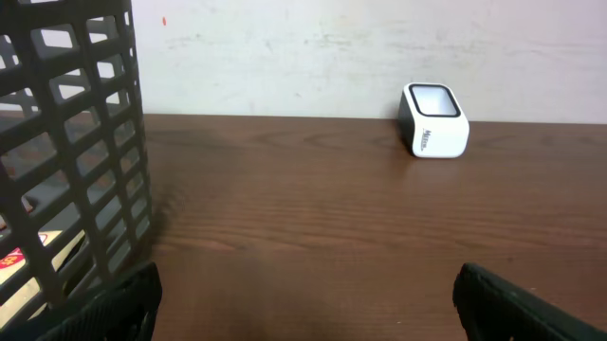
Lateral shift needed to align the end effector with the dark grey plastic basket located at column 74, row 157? That's 12.8 cm to the left.
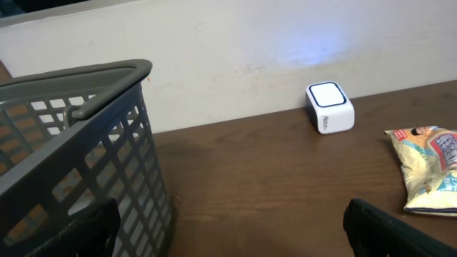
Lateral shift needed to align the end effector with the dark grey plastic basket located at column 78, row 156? That's 11.8 cm to the left.
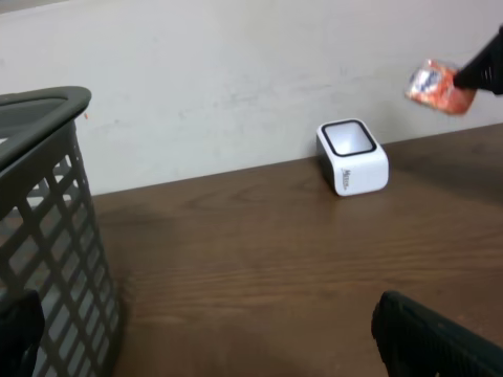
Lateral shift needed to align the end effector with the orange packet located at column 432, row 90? That's 27.6 cm to the right.
